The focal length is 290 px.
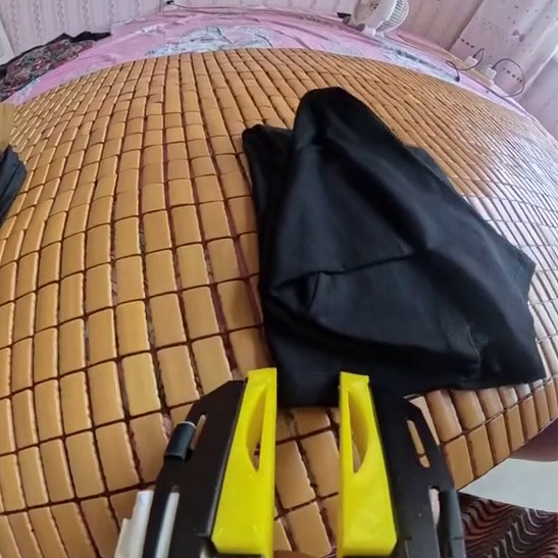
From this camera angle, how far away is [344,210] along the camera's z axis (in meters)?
0.23

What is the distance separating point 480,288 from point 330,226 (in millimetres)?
129

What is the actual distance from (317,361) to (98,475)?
0.500ft

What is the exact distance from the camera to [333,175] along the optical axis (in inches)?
10.25

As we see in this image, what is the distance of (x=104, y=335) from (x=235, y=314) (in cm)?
8.9

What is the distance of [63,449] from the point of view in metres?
0.13

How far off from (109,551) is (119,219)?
23.7 cm

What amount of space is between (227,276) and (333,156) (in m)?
0.16

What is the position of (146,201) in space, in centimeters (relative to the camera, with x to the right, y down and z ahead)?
(-11.2, -7.1, 23.7)

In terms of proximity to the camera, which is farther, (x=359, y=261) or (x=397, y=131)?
(x=397, y=131)

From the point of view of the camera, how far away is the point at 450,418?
158mm

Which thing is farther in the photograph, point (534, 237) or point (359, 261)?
point (534, 237)

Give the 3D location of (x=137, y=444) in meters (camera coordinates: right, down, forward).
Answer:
(-0.084, 0.086, 0.134)

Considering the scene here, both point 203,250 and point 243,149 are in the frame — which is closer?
point 203,250

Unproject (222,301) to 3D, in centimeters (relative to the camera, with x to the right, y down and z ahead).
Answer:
(-3.8, 1.4, 19.4)

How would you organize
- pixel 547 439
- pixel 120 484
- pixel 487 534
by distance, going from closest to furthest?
1. pixel 120 484
2. pixel 487 534
3. pixel 547 439

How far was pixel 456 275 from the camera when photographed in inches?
7.94

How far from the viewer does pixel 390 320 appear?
0.18 metres

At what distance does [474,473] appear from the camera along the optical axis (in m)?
0.14

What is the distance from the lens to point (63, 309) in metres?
0.18

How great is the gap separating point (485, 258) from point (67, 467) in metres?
0.36

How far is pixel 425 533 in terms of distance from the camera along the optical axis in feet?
0.14

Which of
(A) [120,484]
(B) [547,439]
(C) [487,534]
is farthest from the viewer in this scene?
(B) [547,439]
